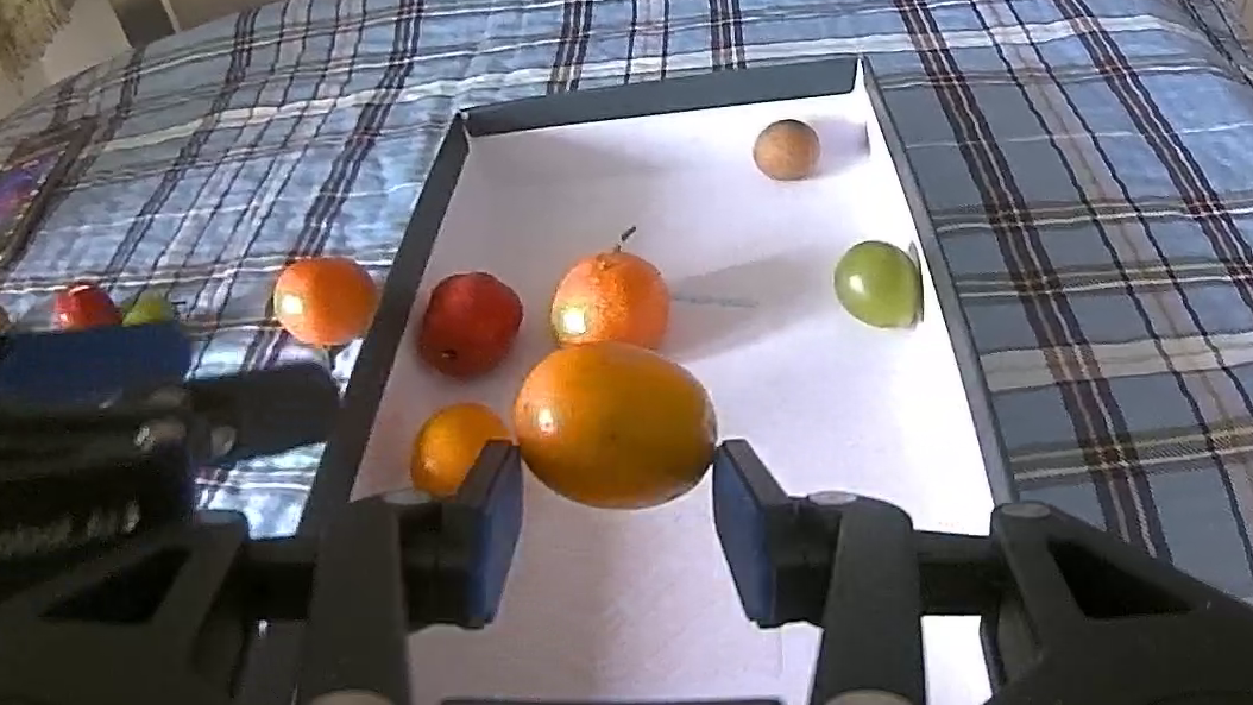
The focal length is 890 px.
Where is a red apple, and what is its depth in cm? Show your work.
Pixel: (471, 323)
Opposite edges: (447, 377), (491, 273)
Apparent span = √((491 - 447)² + (377 - 273)²) = 113 px
True span ≈ 3.8 cm
Depth = focal length × true span / apparent span = 890 × 3.8 / 113 = 29.9 cm
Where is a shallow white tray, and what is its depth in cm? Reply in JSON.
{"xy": [837, 466], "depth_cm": 24.2}
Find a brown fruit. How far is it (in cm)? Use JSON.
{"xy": [786, 149], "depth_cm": 34.2}
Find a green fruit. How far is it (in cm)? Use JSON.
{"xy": [879, 285], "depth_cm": 26.9}
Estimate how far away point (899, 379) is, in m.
0.261
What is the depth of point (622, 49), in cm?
47.2
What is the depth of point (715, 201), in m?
0.350
